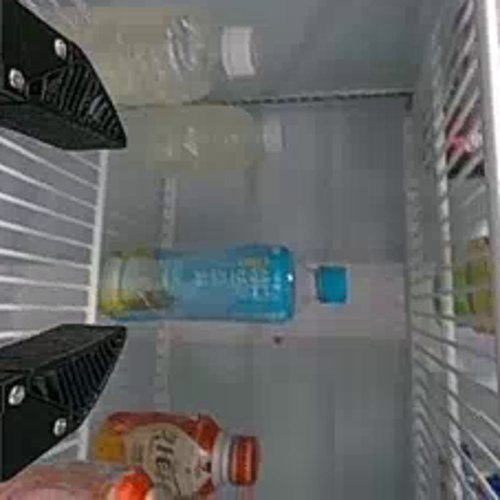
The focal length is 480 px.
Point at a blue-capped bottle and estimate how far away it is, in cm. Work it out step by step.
Pixel: (243, 285)
Edge pixels: (102, 284), (346, 284)
Span in the image = 346 - 102 = 244 px
Real span: about 20.3 cm
Depth = focal length * real span / span in the image = 480 * 20.3 / 244 = 39.9 cm
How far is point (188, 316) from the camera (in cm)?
39.4
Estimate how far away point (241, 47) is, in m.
0.297
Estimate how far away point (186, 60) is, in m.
0.292
